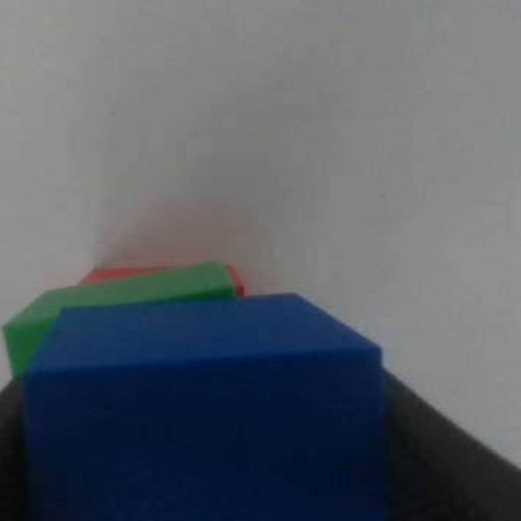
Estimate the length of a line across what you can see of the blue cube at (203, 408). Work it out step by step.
Actual span: about 5.2 cm
Edges: (26, 411), (384, 406)
Apparent span = sqrt((384 - 26)^2 + (411 - 406)^2) = 358 px
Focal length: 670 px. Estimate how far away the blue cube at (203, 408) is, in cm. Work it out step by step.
Distance = focal length * actual span / apparent span = 670 * 5.2 / 358 = 9.7 cm
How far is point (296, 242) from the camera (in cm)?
22.7
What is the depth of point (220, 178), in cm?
22.5
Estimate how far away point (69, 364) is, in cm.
9.4
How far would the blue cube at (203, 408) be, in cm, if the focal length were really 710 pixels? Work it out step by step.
Distance = focal length * actual span / apparent span = 710 * 5.2 / 358 = 10.3 cm
